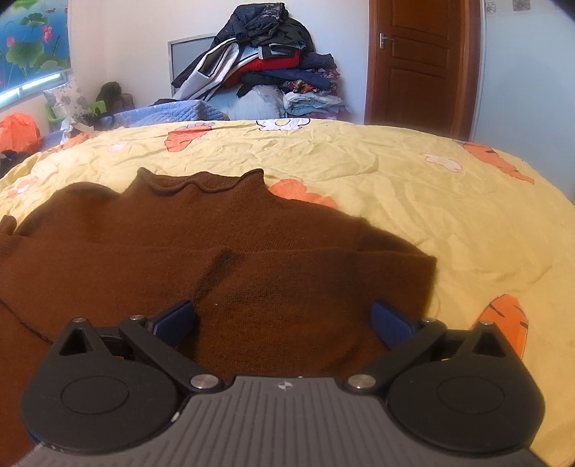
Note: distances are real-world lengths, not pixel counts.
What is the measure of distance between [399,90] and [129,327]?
2381 millimetres

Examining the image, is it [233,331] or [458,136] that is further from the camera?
[458,136]

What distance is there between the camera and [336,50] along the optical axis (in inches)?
67.59

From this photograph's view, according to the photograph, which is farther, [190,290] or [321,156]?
[321,156]

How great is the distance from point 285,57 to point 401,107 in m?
1.075

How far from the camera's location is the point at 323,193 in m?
0.255

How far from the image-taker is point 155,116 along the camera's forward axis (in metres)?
0.725

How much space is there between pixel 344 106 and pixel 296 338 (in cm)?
197.6

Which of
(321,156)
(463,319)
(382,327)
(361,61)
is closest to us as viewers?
(382,327)

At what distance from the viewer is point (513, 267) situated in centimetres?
16.0

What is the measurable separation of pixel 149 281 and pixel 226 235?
0.067m

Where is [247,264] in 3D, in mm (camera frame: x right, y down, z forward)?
(-23, 15, 170)

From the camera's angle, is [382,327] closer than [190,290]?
Yes

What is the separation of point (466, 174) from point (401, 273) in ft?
0.841

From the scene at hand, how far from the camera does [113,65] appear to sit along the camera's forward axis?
1918 millimetres

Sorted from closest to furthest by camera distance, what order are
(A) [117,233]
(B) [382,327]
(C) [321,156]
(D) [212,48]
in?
1. (B) [382,327]
2. (A) [117,233]
3. (C) [321,156]
4. (D) [212,48]

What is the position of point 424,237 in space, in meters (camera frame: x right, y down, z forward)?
(0.114, -0.003, 0.197)

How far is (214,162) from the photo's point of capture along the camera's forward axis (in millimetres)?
330

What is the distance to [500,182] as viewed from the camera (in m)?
0.286

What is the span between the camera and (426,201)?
0.241 metres

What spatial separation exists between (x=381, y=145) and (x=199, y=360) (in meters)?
0.378

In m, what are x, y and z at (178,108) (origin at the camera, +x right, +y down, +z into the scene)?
(-0.349, -0.439, 0.761)

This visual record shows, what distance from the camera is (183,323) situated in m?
0.112
